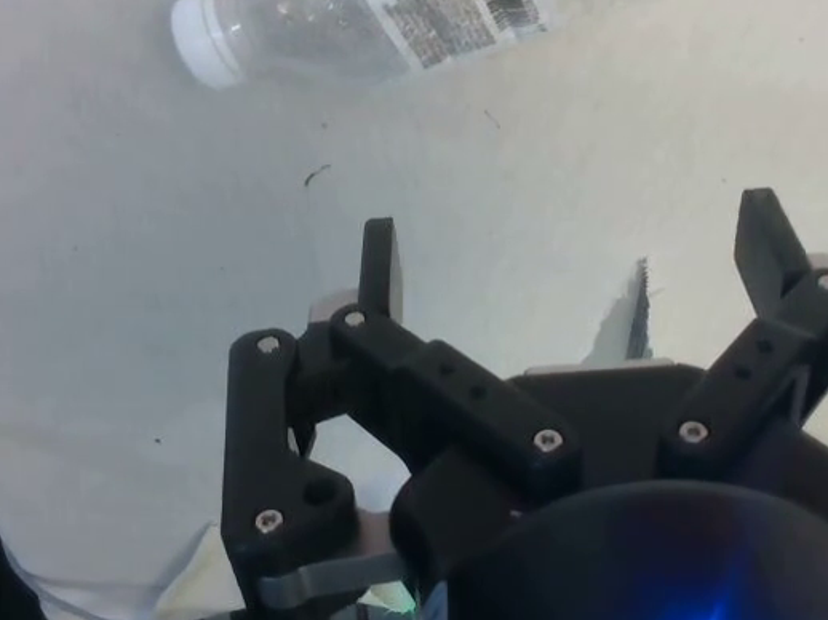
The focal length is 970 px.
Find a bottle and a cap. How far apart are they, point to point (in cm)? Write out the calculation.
Bottle: at (368, 23), depth ≈ 29.4 cm
Cap: at (208, 55), depth ≈ 32.0 cm
Gap across the image ≈ 5.4 cm
Depth gap = 32.0 - 29.4 = 2.6 cm
Distance = sqrt(gap across the image^2 + depth gap^2) = sqrt(5.4^2 + 2.6^2) = 6.0 cm
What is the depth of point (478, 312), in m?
0.474
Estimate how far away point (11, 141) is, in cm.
39.6
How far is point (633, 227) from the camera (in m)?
0.435
